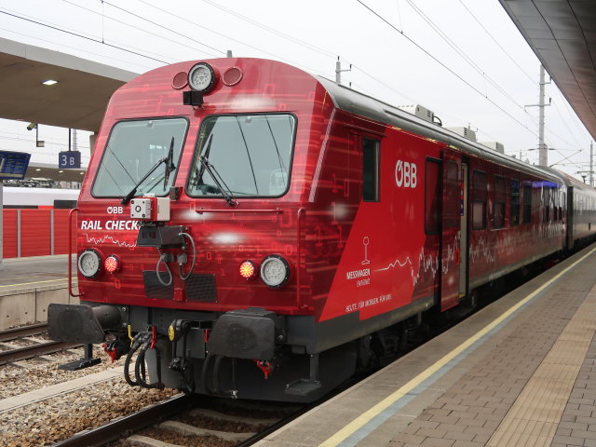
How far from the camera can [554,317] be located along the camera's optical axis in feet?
31.7

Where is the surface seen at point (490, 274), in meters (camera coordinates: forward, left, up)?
(11.04, -3.34, -0.88)

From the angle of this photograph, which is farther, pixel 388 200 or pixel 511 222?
pixel 511 222

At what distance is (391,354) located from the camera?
7480 mm

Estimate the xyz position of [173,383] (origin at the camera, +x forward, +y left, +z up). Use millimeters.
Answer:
(5918, 1157, -1487)

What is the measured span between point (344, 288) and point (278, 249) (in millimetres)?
802

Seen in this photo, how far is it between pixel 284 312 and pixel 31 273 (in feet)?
43.3

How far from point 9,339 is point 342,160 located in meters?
7.52

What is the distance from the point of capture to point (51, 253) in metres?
21.6

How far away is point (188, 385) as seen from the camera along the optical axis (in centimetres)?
572

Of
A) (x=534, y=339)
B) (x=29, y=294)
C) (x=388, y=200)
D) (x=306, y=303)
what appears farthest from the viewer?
(x=29, y=294)

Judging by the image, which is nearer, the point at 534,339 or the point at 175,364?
the point at 175,364

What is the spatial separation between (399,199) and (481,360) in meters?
1.93

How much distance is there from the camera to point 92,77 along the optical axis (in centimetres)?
1377

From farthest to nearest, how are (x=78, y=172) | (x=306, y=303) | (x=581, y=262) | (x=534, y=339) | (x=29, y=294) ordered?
1. (x=78, y=172)
2. (x=581, y=262)
3. (x=29, y=294)
4. (x=534, y=339)
5. (x=306, y=303)

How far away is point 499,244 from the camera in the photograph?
11.6 metres

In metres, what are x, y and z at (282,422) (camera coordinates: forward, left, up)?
(5.81, 0.14, -1.82)

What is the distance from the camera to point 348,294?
18.6 ft

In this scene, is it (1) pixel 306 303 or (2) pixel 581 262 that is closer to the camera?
(1) pixel 306 303

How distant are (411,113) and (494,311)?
11.9 feet

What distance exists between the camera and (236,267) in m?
5.30

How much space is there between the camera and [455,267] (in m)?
8.85

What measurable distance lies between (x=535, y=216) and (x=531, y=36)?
14.3 feet
